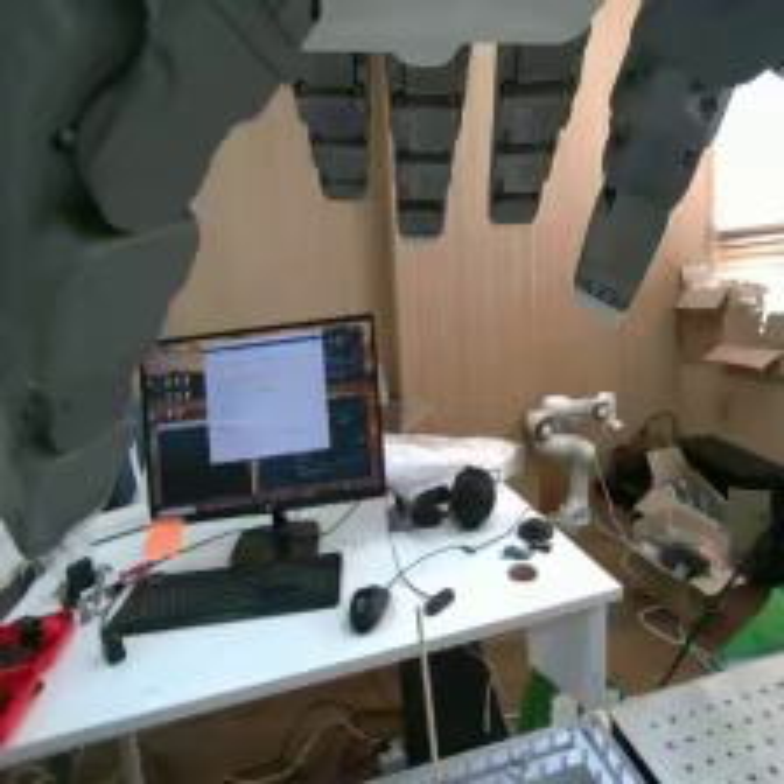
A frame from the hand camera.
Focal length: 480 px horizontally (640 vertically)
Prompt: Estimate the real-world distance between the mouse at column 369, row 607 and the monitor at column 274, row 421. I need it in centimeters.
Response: 43 centimeters

